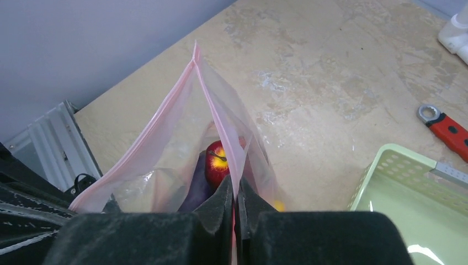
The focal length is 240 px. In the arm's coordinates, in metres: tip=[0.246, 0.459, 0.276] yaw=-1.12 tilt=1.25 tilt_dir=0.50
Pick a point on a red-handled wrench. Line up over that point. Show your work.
Red-handled wrench: pixel (447, 130)
Where the gripper would land: (261, 218)
Offset right in the image: about 0.297 m
Offset up in the image: about 0.123 m
Image right, in the arm's axes = (cos(yaw), sin(yaw)) = (cos(-1.12), sin(-1.12)) = (0.436, -0.900)
Image up, in the arm's axes = (-sin(yaw), cos(yaw)) = (0.900, 0.436)
Move = offset right * image right + offset up * image up = 0.297 * (0.436, -0.900) + 0.123 * (0.900, 0.436) = (0.240, -0.214) m
Goal = tip + move = (0.246, 0.459) + (0.240, -0.214) = (0.486, 0.245) m
Length of the move = sqrt(0.240^2 + (-0.214)^2) = 0.322 m
Already lined up (within 0.02 m)? 0.322 >= 0.02, so no
